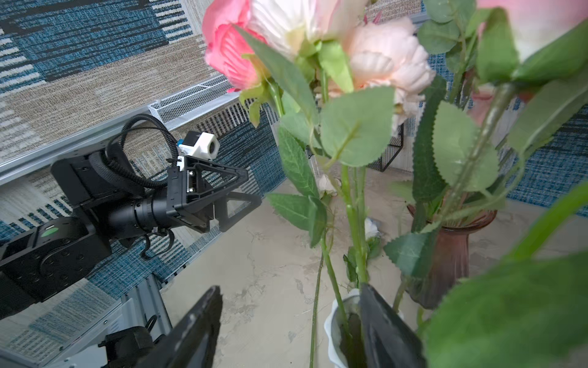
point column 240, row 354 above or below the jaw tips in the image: below
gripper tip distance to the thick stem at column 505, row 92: 13.7 cm
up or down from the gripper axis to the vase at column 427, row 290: down
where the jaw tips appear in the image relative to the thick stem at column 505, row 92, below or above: below
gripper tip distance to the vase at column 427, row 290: 35.8 cm
